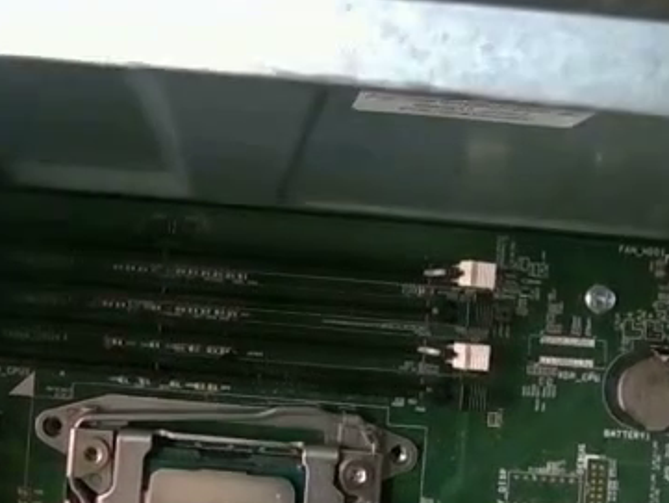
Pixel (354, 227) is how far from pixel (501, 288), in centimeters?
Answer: 4.4 cm
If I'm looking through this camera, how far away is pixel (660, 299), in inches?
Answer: Maybe 8.4 in.
